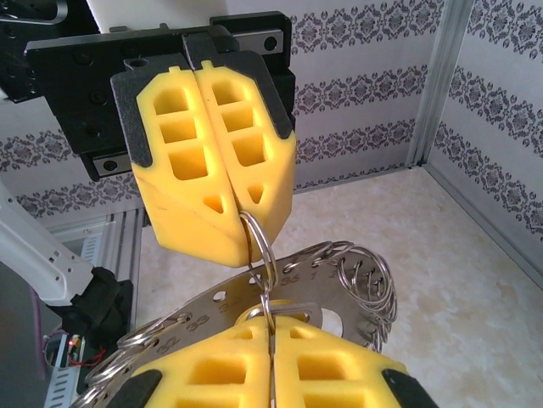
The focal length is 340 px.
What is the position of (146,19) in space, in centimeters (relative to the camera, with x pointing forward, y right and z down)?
(13.6, -5.2, -7.7)

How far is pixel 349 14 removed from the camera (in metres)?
0.63

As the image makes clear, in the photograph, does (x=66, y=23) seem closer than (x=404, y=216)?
Yes

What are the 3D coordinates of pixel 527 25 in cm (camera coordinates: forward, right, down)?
(55.4, 42.8, -30.4)

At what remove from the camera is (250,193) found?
0.10 meters

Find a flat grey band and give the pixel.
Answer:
(204, 313)

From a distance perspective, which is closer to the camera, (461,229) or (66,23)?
(66,23)

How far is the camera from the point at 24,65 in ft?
0.65

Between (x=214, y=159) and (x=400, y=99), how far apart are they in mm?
800

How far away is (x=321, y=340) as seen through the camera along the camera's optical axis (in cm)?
7.5

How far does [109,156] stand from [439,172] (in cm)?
85.5

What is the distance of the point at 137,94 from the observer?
10.5cm

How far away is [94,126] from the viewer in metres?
0.14

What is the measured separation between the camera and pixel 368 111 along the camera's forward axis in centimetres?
79.4

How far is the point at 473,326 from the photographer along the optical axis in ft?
1.77

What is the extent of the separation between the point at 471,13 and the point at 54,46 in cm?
78.8

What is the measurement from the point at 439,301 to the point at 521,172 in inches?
11.54

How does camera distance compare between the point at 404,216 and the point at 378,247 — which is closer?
the point at 378,247
